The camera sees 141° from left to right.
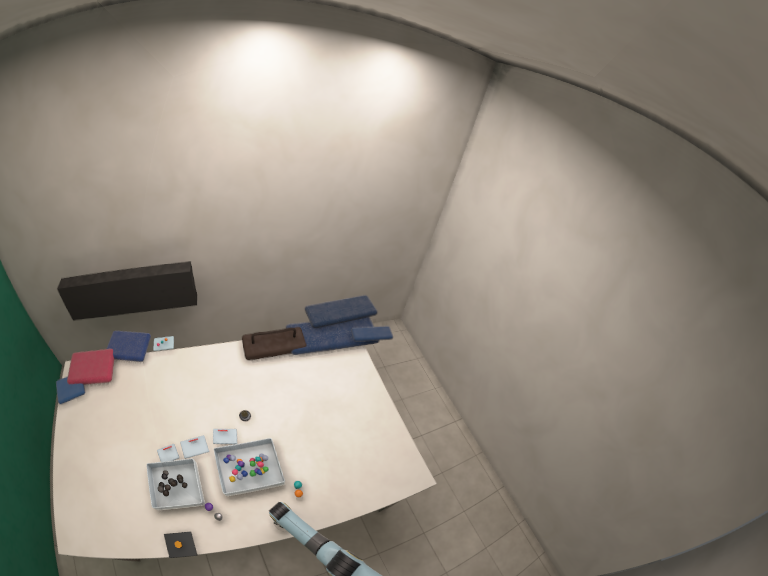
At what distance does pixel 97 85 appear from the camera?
818 millimetres

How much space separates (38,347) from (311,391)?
91.07 inches

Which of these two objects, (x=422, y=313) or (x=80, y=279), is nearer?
(x=80, y=279)

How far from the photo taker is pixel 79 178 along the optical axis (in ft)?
3.431

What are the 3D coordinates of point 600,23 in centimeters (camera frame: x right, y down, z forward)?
(50.6, -61.9, 41.2)

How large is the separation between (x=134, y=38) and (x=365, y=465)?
2332 millimetres

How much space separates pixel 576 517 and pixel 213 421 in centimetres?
227.3

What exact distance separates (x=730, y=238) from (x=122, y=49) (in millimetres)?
2814

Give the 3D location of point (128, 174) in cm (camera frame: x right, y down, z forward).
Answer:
(-138.3, -61.4, 121.2)

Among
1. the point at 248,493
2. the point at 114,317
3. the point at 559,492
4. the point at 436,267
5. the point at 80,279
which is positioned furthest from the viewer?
the point at 436,267

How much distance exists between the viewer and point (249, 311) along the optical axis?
7.449 feet

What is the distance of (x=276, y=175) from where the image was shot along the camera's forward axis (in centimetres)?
166.5

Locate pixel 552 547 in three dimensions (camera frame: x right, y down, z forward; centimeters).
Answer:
(125.8, 193.8, 151.4)

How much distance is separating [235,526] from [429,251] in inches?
93.56

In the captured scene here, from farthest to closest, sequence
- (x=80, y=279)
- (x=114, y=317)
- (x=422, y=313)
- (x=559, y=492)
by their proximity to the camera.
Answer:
(x=422, y=313) > (x=114, y=317) > (x=559, y=492) > (x=80, y=279)

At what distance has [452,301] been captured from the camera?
2443 millimetres

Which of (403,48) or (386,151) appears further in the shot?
(386,151)

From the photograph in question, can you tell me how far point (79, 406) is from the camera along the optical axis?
987 millimetres

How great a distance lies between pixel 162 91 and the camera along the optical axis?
40.99 inches

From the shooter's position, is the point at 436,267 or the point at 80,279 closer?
the point at 80,279

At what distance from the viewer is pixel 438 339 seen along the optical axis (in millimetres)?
2658

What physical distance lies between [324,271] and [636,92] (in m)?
2.222

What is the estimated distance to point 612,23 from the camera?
37.7cm
